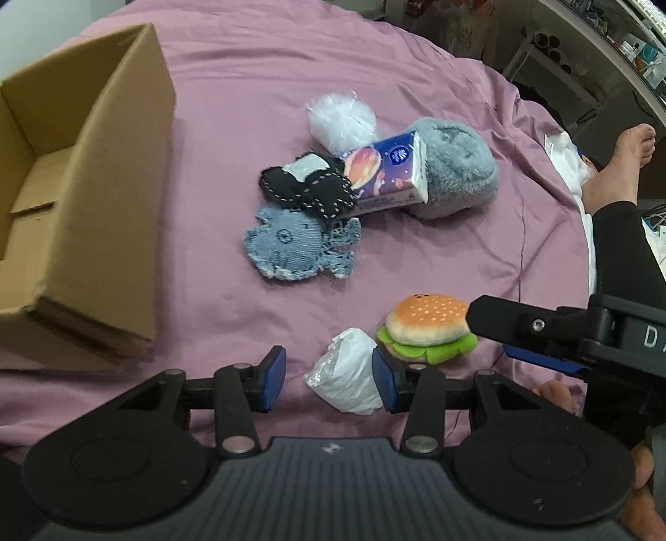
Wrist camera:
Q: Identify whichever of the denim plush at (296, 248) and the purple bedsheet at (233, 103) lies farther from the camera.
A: The purple bedsheet.
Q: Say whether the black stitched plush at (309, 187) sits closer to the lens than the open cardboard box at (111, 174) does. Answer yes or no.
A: no
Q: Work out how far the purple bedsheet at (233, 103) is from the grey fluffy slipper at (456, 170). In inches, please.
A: Looks like 8 inches.
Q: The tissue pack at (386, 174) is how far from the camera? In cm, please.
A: 18 centimetres or so.
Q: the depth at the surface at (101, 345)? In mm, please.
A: 95 millimetres.
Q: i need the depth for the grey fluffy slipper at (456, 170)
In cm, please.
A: I'd estimate 19 centimetres.
